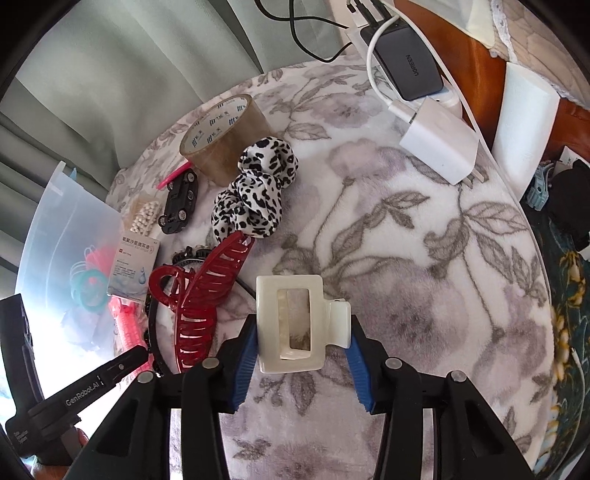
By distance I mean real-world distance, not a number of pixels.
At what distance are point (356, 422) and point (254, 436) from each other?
0.234 ft

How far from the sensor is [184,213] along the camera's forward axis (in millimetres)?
196

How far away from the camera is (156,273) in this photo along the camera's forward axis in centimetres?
14.5

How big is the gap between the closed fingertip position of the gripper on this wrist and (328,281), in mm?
29

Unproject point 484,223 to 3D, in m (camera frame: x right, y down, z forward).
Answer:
(0.119, -0.024, 0.108)

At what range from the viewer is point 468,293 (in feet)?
0.334

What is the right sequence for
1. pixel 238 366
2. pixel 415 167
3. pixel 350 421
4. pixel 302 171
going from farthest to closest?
pixel 302 171 > pixel 415 167 > pixel 350 421 > pixel 238 366

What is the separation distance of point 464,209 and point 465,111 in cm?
10.5

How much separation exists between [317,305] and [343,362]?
1.59 inches

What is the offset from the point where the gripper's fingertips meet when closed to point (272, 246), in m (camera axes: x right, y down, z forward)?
(-0.020, -0.046, 0.030)

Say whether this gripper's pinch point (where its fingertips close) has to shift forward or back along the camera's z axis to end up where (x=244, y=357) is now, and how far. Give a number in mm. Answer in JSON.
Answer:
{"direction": "back", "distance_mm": 45}

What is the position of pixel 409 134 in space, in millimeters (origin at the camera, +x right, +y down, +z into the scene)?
(68, -78, 113)

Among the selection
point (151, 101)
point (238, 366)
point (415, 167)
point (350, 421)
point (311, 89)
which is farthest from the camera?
point (151, 101)

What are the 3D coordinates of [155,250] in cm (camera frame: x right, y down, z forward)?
(-14.8, -1.0, 20.0)

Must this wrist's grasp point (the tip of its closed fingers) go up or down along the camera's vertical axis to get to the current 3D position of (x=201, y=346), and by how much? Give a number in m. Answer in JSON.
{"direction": "down", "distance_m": 0.026}

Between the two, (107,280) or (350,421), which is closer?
(350,421)

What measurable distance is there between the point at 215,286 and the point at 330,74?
281mm

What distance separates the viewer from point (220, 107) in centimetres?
18.5

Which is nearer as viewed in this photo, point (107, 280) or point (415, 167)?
point (415, 167)

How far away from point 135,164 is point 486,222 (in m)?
0.566

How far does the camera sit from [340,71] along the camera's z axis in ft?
0.690

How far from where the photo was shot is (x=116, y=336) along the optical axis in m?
0.215

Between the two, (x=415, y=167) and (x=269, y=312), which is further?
(x=415, y=167)

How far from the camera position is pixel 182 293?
5.37 inches

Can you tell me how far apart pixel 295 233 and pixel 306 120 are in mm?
126

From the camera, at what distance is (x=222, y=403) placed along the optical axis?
0.201 feet

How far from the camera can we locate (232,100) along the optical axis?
17.9 centimetres
